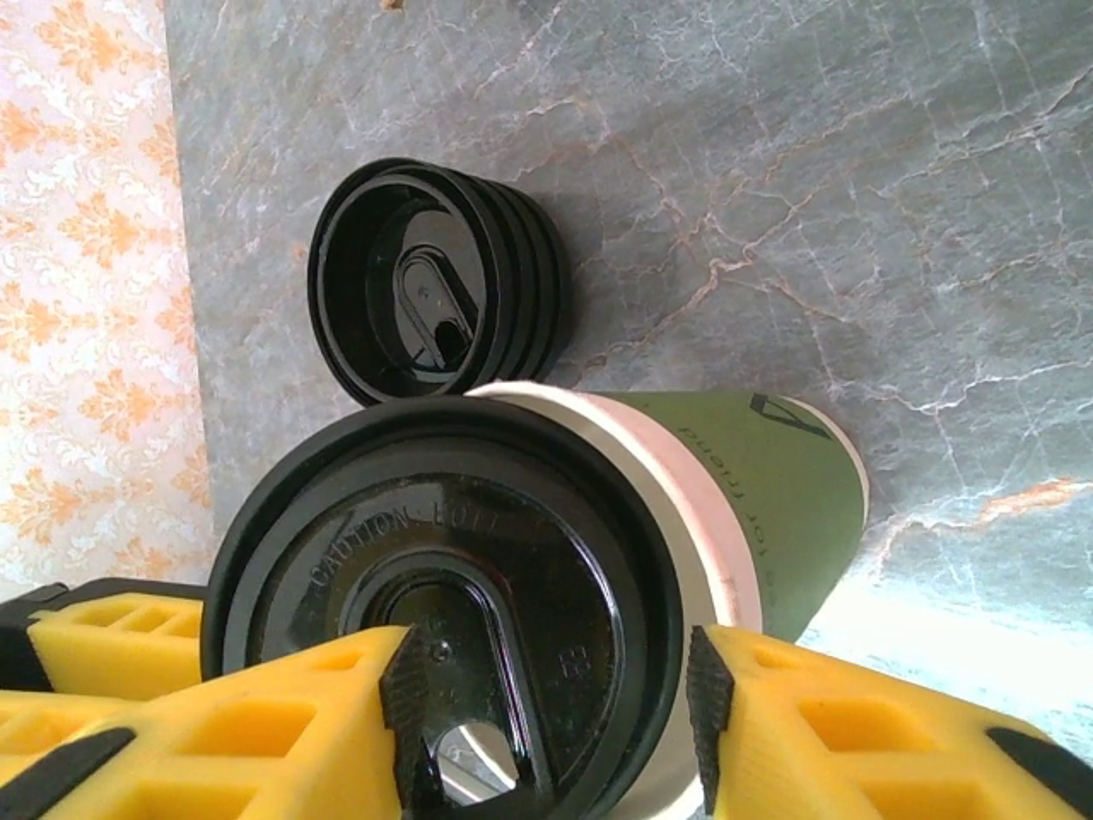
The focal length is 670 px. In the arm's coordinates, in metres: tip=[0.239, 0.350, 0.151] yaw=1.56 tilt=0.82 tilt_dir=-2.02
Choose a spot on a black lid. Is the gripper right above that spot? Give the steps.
Black lid: at (465, 520)
Where the gripper would land: (630, 616)
Error right in the picture: about -0.023 m
Error up in the picture: about 0.014 m
Picture right, in the arm's axes = (cos(yaw), sin(yaw)) = (cos(1.56), sin(1.56)) = (0.011, 1.000)
Picture up, in the arm's axes = (-sin(yaw), cos(yaw)) = (-1.000, 0.011)
Move = error right * picture right + error up * picture up = -0.023 * (0.011, 1.000) + 0.014 * (-1.000, 0.011) = (-0.014, -0.023) m
Goal = tip + move = (0.239, 0.350) + (-0.014, -0.023) = (0.225, 0.327) m
Distance to move = sqrt((-0.014)^2 + (-0.023)^2) = 0.027 m
Lined up (within 0.02 m)? 0.027 >= 0.02, so no
